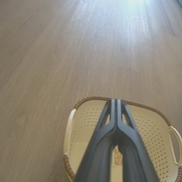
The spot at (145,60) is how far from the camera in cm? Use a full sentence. In camera coordinates, the spot at (145,60) has a depth of 89.7 cm.
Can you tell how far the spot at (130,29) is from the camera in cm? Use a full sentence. From the look of it, the spot at (130,29) is 108.1 cm from the camera.
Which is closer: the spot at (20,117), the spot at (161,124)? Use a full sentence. Between the spot at (20,117) and the spot at (161,124), the lens is nearest to the spot at (161,124).
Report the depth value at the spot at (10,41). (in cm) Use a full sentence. In this image, the depth of the spot at (10,41) is roughly 75.3 cm.
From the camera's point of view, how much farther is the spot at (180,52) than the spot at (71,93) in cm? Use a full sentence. Relative to the spot at (71,93), the spot at (180,52) is further back by 41.4 cm.
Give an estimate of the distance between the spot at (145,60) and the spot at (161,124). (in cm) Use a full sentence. The distance of the spot at (145,60) from the spot at (161,124) is about 52.2 cm.
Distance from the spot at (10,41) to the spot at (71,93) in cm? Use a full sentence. The estimated distance from the spot at (10,41) to the spot at (71,93) is 36.7 cm.
